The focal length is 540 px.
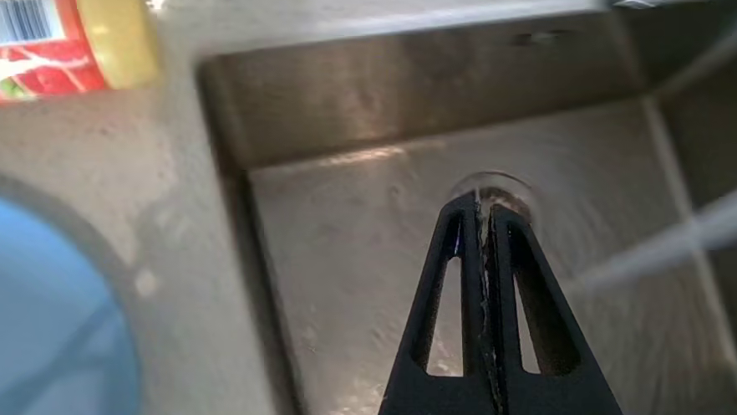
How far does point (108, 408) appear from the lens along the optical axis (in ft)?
0.840

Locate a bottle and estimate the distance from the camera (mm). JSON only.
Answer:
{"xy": [15, 33], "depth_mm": 255}

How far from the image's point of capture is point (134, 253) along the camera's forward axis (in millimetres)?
285

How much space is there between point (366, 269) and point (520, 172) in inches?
8.07

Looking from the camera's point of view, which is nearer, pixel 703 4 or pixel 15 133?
pixel 15 133

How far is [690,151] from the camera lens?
1.985 feet

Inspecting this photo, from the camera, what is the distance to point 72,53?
0.262 m

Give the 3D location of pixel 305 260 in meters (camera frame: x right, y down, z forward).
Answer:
(-0.059, 0.052, 0.534)

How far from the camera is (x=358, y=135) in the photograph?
1.730ft

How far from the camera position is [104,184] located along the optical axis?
0.954 ft

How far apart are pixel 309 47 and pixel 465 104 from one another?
0.701 feet

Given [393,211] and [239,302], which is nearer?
[239,302]

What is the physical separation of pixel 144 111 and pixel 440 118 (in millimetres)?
302

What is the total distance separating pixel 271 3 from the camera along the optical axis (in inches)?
13.36

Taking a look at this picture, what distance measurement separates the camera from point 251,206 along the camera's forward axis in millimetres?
540

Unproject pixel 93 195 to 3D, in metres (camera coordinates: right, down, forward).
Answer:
(-0.136, -0.005, 0.288)

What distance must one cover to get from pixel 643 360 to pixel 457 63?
393 millimetres

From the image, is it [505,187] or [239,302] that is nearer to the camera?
[239,302]
